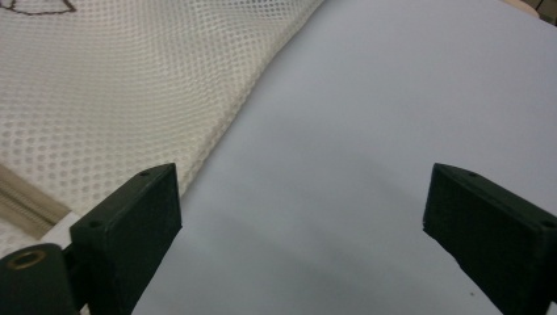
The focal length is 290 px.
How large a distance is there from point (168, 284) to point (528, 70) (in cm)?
30.1

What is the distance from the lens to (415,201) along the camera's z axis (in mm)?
143

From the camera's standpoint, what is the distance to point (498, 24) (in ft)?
0.870

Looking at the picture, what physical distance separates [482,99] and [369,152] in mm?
112

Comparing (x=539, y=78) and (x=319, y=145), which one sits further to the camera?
(x=539, y=78)

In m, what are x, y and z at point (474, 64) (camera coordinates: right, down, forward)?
(0.154, -0.073, 0.220)

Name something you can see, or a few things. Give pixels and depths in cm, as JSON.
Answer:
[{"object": "bag", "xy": [117, 92], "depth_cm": 13.8}]

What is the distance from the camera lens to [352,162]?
0.148 metres

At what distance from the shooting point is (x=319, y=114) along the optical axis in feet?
0.528

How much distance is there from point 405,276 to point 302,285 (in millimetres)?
46

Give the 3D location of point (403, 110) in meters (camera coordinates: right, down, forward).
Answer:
(0.078, -0.029, 0.176)

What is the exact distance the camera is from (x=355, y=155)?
0.494 feet

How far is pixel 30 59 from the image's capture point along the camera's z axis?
13.6 centimetres

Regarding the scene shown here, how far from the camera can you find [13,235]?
0.298ft

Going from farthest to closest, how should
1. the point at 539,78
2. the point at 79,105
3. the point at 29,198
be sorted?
the point at 539,78
the point at 79,105
the point at 29,198

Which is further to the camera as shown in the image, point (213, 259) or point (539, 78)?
point (539, 78)

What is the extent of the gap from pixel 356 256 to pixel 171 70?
131 millimetres

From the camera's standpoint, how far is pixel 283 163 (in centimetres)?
13.9
